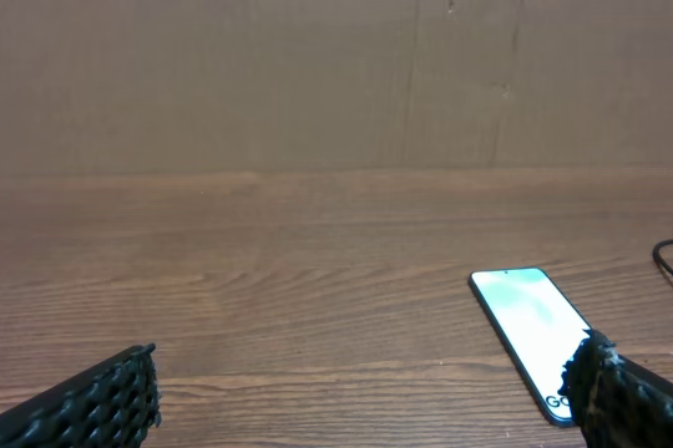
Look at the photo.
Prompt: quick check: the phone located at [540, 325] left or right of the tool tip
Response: right

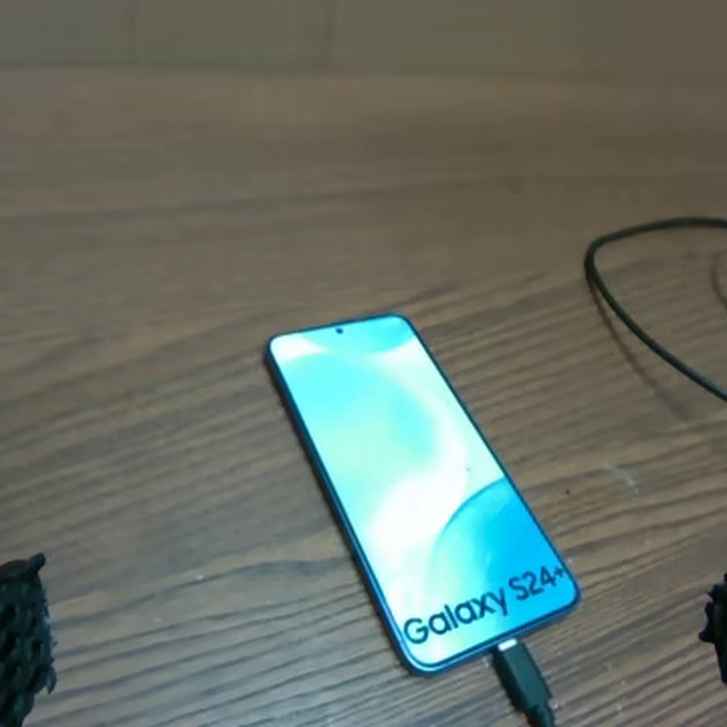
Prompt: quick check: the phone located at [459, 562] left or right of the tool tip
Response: right

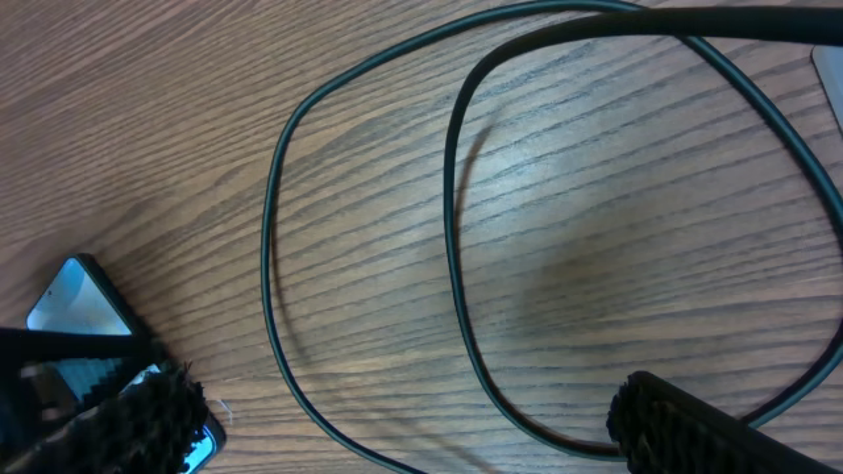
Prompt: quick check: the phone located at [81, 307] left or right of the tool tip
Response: left

